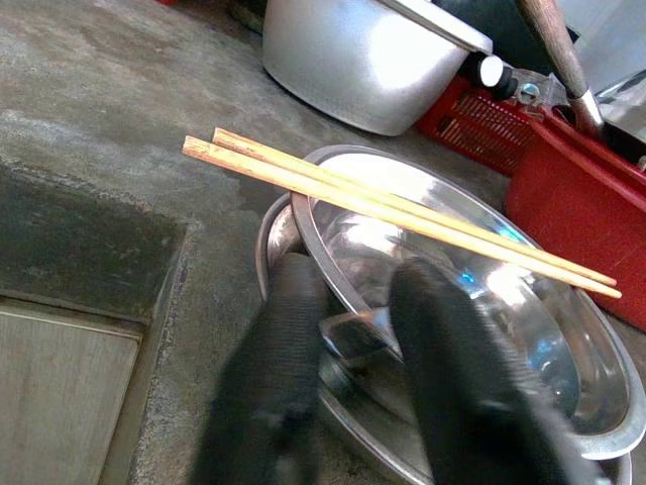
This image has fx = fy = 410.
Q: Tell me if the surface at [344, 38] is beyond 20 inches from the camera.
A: nope
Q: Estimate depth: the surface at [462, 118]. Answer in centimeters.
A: roughly 51.9 centimeters
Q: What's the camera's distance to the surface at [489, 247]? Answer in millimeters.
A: roughly 183 millimeters
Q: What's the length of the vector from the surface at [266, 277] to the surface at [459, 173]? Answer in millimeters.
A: roughly 384 millimeters
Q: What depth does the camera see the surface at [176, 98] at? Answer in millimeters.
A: roughly 280 millimeters
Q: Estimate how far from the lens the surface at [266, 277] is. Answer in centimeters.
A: roughly 14.1 centimeters
